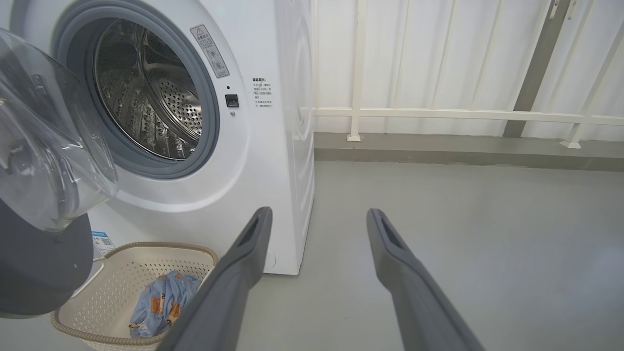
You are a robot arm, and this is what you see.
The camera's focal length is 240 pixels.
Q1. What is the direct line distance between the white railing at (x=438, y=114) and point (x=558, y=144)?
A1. 588 mm.

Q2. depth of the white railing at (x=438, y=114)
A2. 1128 mm.

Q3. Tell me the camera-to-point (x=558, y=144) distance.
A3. 1102 mm.

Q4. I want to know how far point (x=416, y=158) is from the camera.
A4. 1143 mm.

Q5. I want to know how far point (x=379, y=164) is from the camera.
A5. 1165 mm.

